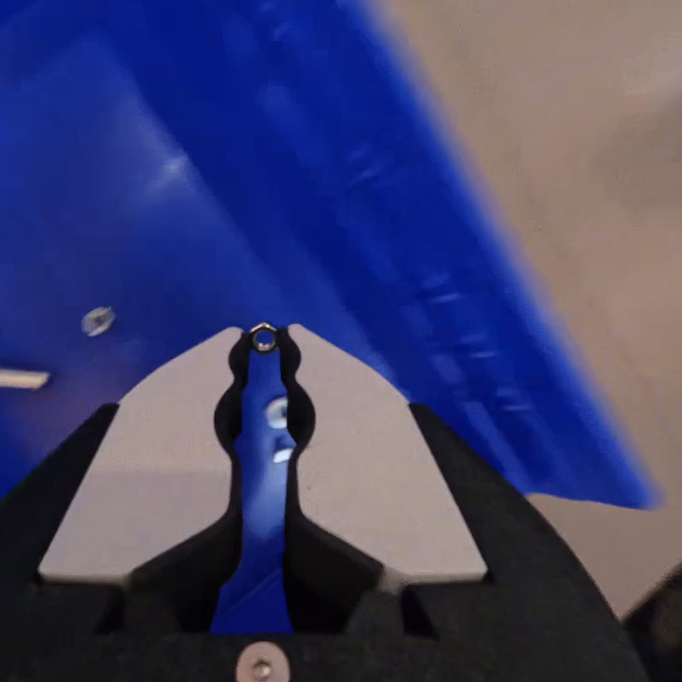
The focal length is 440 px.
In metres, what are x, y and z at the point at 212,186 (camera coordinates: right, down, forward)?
(-0.061, -0.068, 0.194)

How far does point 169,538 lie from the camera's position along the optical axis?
0.203 ft

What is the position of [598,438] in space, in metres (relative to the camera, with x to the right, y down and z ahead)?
(0.073, 0.030, 0.145)

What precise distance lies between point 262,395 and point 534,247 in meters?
0.162

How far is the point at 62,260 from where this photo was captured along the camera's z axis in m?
0.174

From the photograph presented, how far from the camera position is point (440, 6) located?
229mm

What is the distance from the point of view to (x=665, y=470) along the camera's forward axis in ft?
0.962

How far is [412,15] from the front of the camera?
0.738ft

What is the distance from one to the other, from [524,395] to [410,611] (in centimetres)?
10.9

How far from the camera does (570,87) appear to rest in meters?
0.256

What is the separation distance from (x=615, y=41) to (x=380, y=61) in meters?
0.213

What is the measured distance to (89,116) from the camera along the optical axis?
17.6cm

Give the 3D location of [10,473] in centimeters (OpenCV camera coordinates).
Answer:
(-14.7, 5.9, 16.9)

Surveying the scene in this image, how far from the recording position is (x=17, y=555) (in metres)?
0.056

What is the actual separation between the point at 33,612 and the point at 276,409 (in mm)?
159

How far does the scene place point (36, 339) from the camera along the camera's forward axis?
17.1 cm
